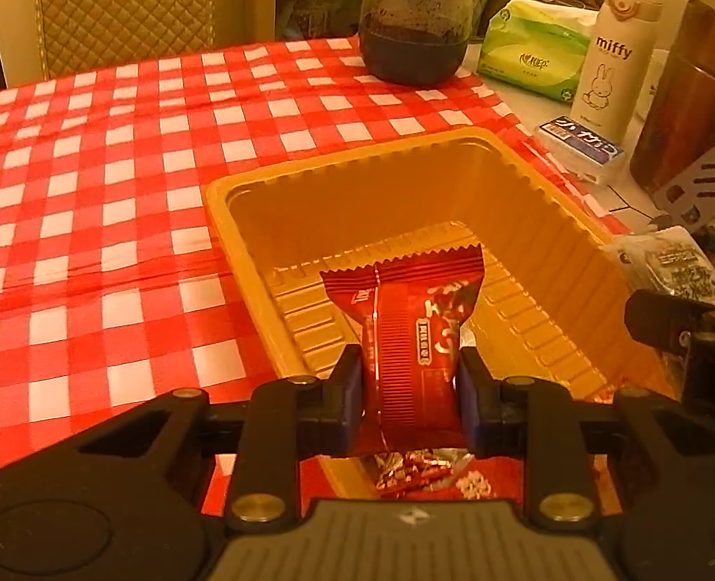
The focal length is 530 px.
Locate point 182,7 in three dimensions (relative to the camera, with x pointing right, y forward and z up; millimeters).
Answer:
(-404, 998, 609)

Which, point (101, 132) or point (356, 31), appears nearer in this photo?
point (101, 132)

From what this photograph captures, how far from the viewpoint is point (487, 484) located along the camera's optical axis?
8.59 inches

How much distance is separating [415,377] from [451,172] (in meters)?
0.26

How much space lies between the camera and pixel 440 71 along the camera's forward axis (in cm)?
53.3

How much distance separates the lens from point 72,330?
30.2 cm

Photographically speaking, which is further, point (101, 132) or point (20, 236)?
point (101, 132)

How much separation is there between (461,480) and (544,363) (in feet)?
0.39

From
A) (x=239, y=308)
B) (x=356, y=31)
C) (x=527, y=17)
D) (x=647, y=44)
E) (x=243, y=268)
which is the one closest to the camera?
(x=243, y=268)

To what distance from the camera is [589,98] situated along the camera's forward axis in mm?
476

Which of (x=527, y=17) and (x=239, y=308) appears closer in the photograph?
(x=239, y=308)

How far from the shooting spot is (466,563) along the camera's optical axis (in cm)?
5.4

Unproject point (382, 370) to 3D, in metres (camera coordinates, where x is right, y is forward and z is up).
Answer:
(0.006, 0.139, -0.021)

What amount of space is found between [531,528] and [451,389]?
7.6 centimetres

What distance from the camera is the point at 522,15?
1.774 ft

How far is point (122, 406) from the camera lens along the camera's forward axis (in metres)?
0.27

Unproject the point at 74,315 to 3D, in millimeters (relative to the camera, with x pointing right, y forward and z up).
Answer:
(-185, 309, -21)

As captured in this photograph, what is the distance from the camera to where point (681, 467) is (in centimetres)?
6.3

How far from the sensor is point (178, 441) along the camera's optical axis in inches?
3.21

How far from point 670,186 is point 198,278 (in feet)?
1.23

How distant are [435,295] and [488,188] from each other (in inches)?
9.48

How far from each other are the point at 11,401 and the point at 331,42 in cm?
55.8

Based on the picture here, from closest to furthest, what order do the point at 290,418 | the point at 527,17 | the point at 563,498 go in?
the point at 563,498, the point at 290,418, the point at 527,17
